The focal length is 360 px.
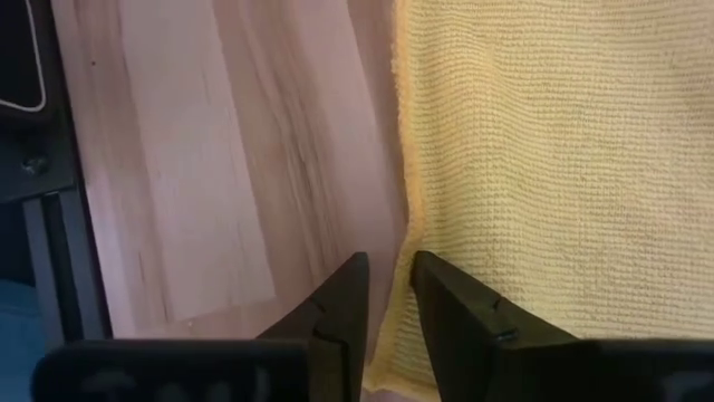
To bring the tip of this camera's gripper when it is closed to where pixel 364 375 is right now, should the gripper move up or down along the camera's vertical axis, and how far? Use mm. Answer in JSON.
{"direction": "down", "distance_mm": 30}

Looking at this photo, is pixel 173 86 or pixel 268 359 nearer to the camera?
pixel 268 359

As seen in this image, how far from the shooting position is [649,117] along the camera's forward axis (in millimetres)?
103

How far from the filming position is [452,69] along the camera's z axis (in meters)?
0.104

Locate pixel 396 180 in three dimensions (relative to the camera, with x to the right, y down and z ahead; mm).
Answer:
(11, -6, 106)

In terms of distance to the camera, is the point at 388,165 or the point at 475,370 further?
the point at 388,165

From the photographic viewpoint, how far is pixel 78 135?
0.363 ft

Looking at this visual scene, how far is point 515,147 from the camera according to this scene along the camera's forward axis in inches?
4.04

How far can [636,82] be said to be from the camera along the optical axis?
10.4 cm

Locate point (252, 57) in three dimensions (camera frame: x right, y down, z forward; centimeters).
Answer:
(-3.1, -4.3, 10.7)

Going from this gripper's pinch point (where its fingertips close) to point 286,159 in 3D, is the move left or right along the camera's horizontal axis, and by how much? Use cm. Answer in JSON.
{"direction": "left", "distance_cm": 3.2}

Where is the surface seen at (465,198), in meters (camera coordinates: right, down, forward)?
(0.030, -0.001, 0.100)

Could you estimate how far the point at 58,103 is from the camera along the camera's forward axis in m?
0.112

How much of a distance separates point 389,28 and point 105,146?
0.093 m

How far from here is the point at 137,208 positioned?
108 mm

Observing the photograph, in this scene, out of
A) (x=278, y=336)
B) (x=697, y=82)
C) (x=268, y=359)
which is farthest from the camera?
(x=697, y=82)

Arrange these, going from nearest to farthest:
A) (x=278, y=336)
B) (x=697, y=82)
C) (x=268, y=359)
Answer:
(x=268, y=359) < (x=278, y=336) < (x=697, y=82)

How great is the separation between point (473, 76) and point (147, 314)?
0.388ft

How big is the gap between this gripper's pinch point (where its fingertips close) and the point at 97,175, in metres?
0.094

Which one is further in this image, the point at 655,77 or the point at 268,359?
the point at 655,77

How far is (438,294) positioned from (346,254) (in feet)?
0.103

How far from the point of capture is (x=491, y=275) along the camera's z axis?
0.319ft

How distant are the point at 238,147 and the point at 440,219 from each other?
63mm

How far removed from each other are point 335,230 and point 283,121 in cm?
3.5

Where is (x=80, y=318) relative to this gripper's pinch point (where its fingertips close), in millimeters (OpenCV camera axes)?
(-95, 17, 0)

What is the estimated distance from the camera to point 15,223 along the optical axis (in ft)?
0.365

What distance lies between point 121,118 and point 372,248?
8.5cm
